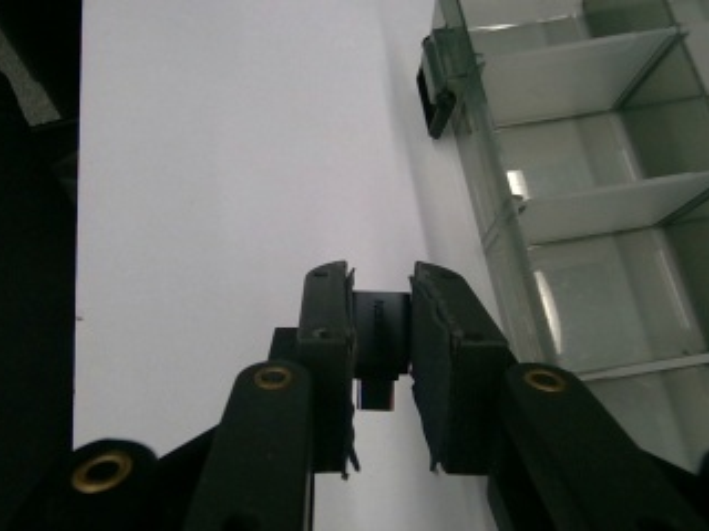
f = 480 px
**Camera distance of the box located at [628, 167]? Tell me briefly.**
Relative to the camera, the box located at [628, 167] sits at a depth of 18.3 cm.

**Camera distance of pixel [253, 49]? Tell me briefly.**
Relative to the camera, pixel [253, 49] sits at a depth of 20.4 cm.

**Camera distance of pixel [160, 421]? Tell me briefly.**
Relative to the camera, pixel [160, 421] sits at a depth of 15.9 cm.

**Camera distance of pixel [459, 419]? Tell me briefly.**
Relative to the camera, pixel [459, 419] sits at a depth of 7.3 cm.

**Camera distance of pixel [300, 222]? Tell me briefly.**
Relative to the camera, pixel [300, 222] sits at a depth of 18.0 cm.

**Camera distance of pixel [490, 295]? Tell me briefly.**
Relative to the camera, pixel [490, 295] sits at a depth of 17.0 cm.

